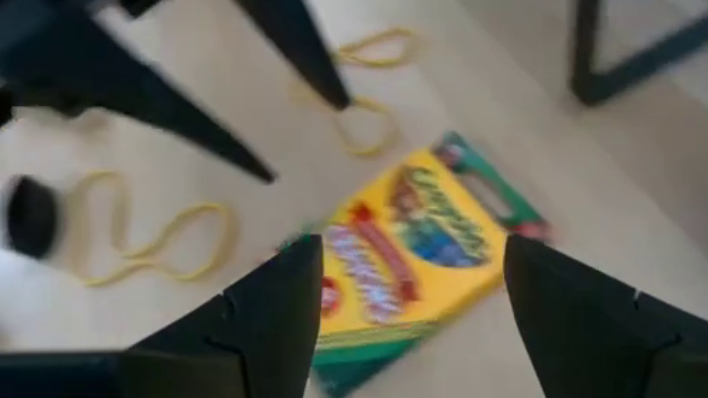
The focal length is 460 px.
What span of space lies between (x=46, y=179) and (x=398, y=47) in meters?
0.250

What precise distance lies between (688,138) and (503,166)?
79 millimetres

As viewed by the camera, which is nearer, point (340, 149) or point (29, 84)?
point (29, 84)

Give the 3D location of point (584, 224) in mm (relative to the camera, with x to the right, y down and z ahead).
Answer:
(97, 11, 189)

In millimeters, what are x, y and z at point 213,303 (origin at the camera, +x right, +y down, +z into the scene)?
(-21, 16, 72)

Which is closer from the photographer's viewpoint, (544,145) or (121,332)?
(544,145)

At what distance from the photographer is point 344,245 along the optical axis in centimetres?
21.2

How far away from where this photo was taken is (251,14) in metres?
0.175

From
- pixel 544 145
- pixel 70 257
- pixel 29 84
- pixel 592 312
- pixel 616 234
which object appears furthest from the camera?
pixel 70 257

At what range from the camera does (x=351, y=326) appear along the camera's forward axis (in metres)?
0.193

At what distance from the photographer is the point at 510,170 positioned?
211mm

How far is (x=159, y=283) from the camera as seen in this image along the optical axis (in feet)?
0.806

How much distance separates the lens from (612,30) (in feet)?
0.747

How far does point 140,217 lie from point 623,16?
288 millimetres

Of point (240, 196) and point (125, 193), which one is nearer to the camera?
point (240, 196)

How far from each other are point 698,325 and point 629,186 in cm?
14.4

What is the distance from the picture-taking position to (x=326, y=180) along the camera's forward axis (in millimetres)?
242

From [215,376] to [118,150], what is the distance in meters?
0.295

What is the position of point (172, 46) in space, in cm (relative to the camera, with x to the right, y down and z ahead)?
(-13.5, -11.4, 34.4)

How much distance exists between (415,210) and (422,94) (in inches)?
2.95

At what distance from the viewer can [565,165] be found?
0.667 feet

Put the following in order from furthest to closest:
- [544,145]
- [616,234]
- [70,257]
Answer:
[70,257], [544,145], [616,234]

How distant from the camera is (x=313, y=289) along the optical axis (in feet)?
0.300
